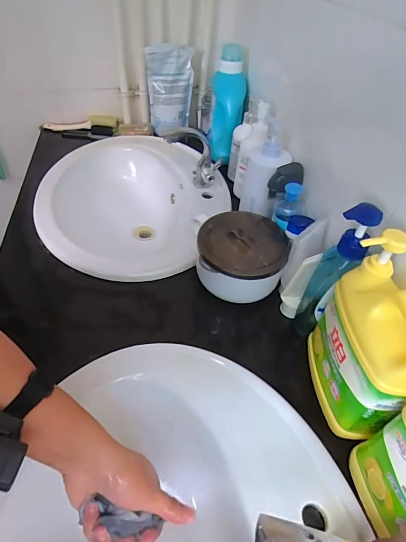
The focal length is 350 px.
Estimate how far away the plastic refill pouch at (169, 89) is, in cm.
101.4
